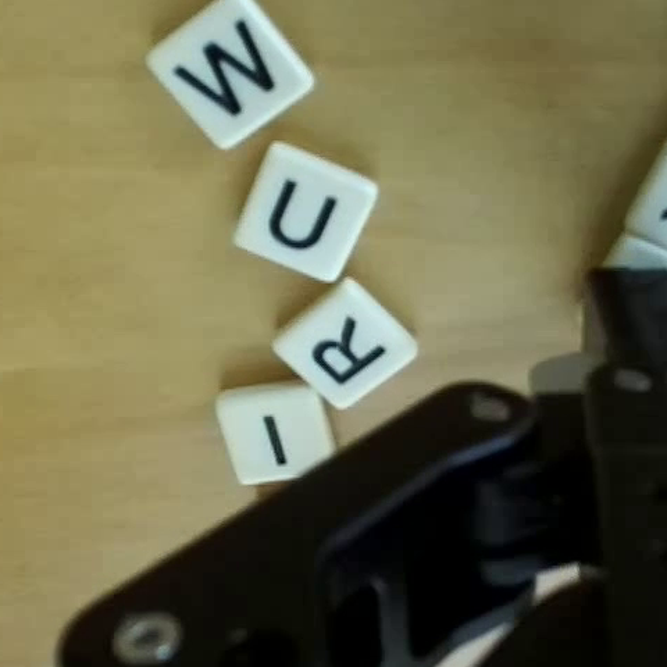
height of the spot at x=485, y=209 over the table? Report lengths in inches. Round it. ~0 in.
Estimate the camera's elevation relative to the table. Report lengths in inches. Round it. ~6 in.
